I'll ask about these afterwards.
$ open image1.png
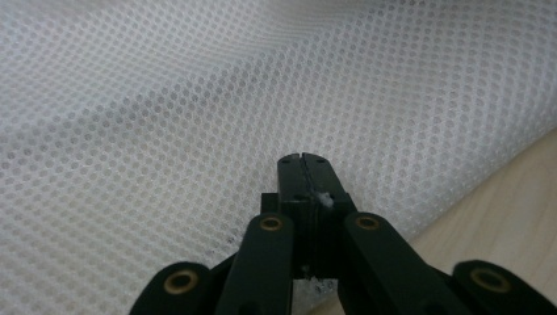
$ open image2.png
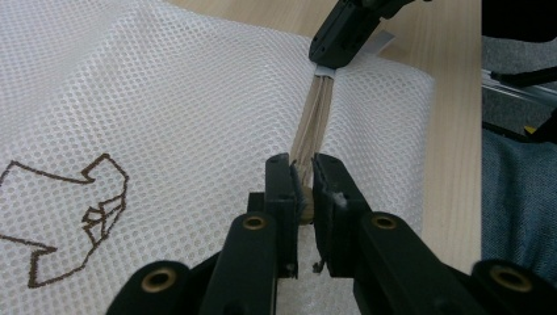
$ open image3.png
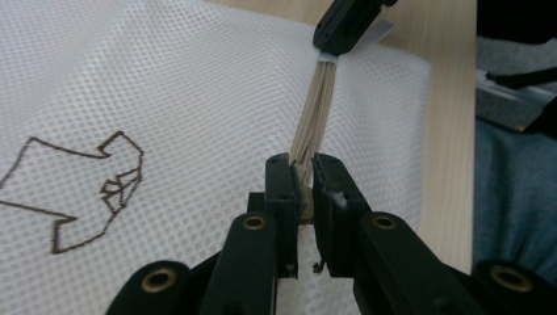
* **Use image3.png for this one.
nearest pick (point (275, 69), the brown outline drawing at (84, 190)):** The brown outline drawing at (84, 190).
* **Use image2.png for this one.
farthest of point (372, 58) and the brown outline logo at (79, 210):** Point (372, 58).
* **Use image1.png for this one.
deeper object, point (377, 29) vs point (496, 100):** Point (377, 29).
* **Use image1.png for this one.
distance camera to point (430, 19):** 155 mm.
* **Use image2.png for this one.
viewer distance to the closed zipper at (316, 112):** 167 mm.
